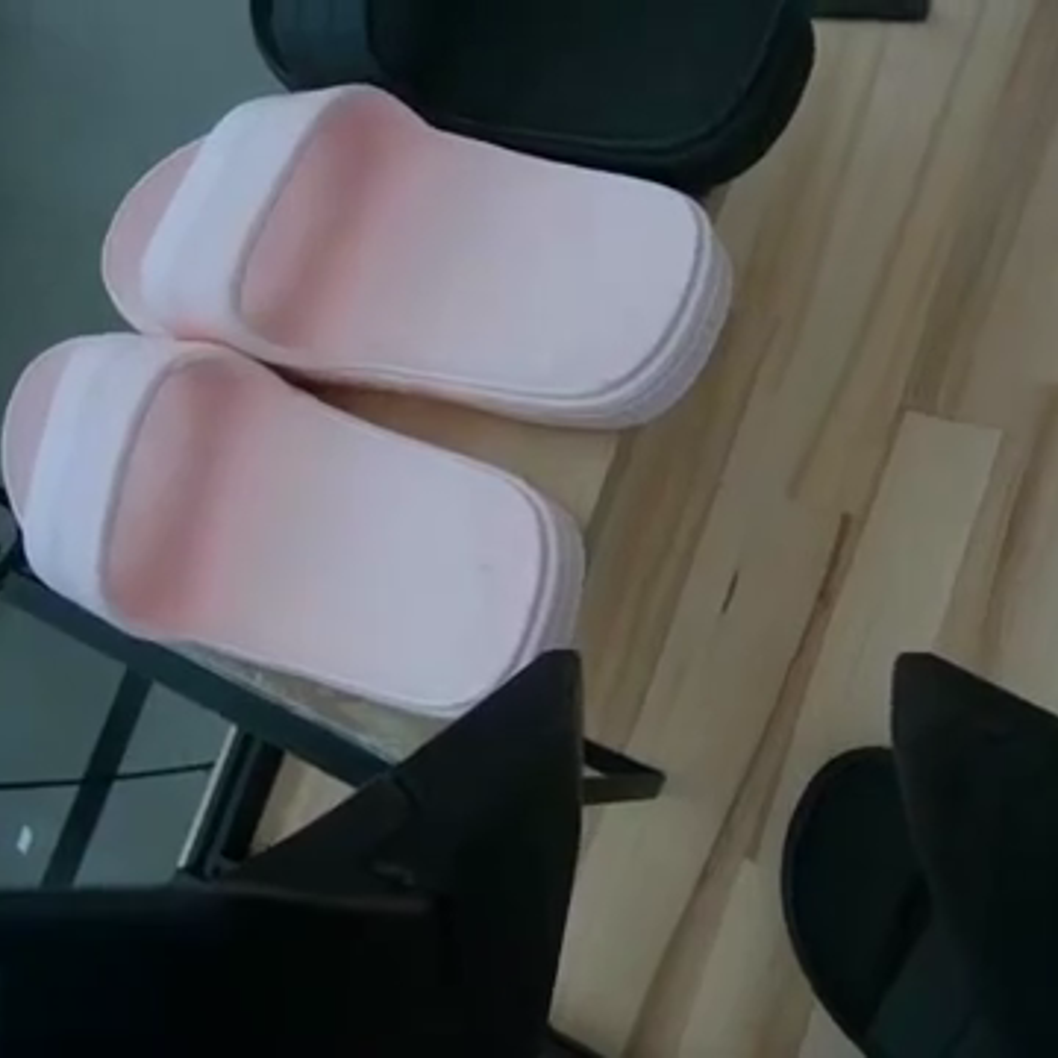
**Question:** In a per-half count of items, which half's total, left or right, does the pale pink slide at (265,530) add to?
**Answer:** Left

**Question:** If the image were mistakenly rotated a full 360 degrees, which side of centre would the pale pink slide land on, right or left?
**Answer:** Left

